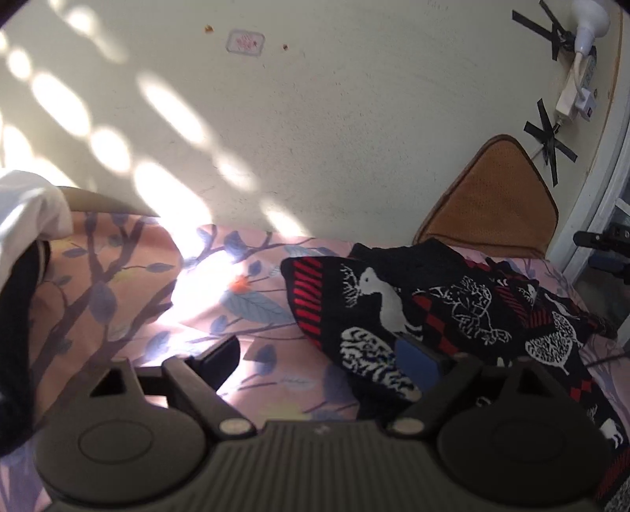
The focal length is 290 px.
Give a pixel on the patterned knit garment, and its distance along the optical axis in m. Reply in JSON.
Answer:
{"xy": [433, 311], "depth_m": 0.256}

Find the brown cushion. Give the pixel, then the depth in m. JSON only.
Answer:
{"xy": [492, 201], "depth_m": 0.384}

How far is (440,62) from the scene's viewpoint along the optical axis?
0.253 m

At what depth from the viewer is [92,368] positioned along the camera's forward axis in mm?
137

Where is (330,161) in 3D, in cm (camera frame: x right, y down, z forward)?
(0.9, -11.7, 30.4)

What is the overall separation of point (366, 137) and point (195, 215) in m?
0.207

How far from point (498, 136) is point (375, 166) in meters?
0.201

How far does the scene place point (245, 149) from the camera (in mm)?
270

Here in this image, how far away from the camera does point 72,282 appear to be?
186 mm

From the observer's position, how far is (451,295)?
281 millimetres

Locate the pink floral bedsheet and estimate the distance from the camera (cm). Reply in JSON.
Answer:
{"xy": [130, 275], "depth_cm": 21.6}

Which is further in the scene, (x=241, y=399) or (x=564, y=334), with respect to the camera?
(x=564, y=334)

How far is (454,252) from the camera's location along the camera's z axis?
0.368m

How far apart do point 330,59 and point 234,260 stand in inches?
8.70

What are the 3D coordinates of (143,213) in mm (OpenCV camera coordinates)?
(-196, -61, 274)

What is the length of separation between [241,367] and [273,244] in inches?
6.46

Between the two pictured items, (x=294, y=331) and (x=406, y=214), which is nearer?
(x=294, y=331)

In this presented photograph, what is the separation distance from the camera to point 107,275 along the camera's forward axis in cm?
20.8

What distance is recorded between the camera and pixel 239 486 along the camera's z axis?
0.132ft

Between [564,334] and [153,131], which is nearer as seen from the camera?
[153,131]
